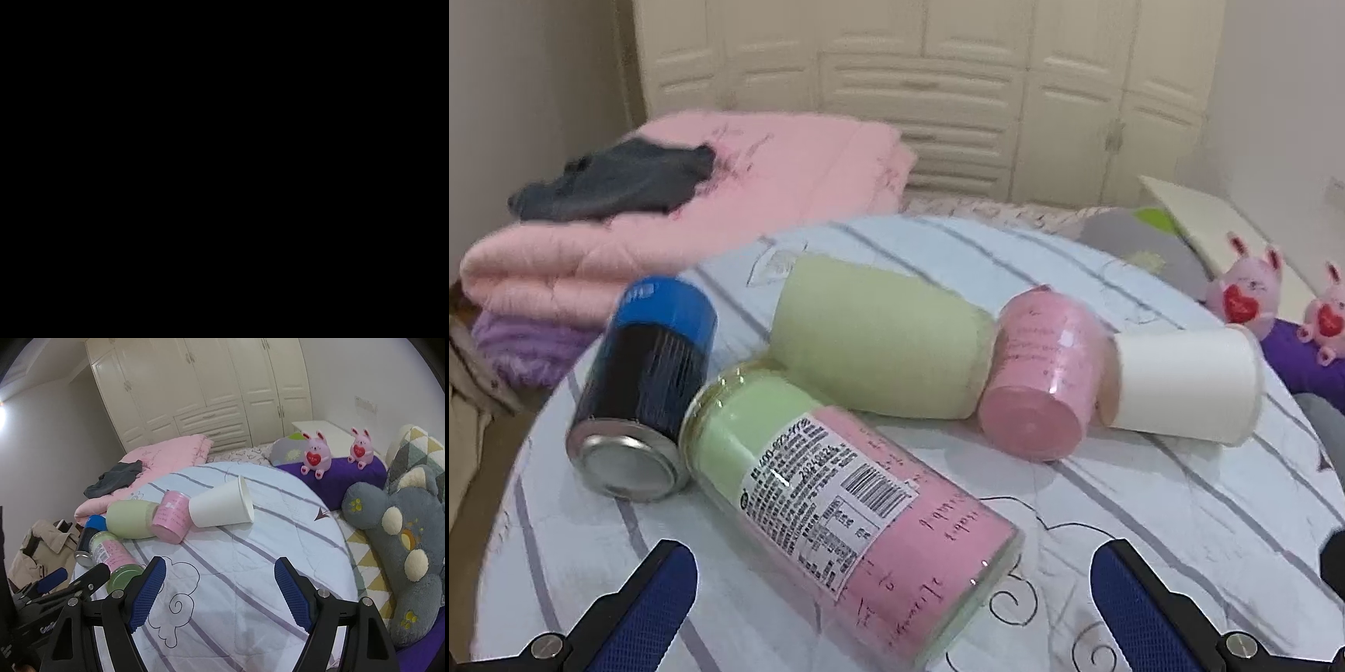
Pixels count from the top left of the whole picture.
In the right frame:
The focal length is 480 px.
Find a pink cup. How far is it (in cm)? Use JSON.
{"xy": [1045, 381], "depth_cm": 21.2}
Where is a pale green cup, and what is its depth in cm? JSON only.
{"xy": [876, 338], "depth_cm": 22.3}
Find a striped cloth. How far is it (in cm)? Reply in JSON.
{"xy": [1171, 515], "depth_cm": 21.9}
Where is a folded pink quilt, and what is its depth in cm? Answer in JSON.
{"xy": [716, 205], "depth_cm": 81.7}
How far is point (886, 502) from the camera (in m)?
0.150
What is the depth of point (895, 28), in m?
1.390
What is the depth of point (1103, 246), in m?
1.086
